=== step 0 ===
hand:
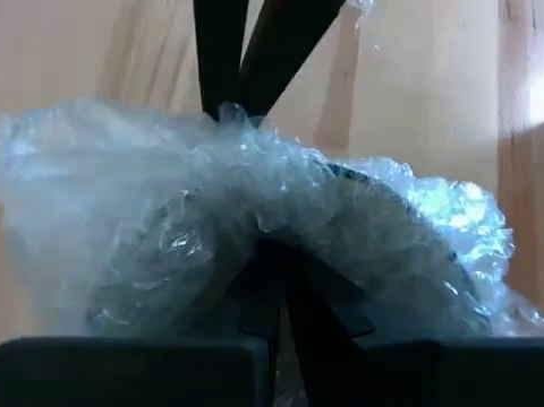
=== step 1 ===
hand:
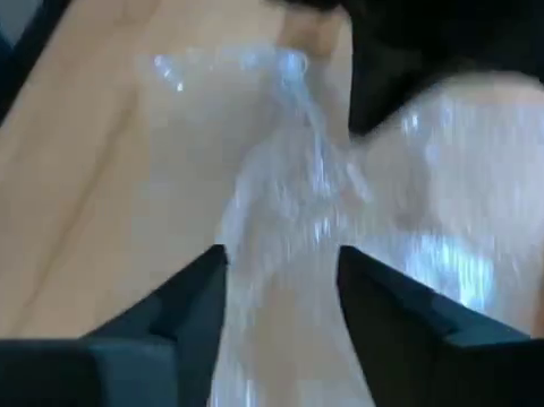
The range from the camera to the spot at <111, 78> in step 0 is 164mm.
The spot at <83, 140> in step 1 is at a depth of 223mm.
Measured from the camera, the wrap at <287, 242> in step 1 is 229mm away.
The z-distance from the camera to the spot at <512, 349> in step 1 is 45mm.
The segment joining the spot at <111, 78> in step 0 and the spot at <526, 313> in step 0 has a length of 228mm.
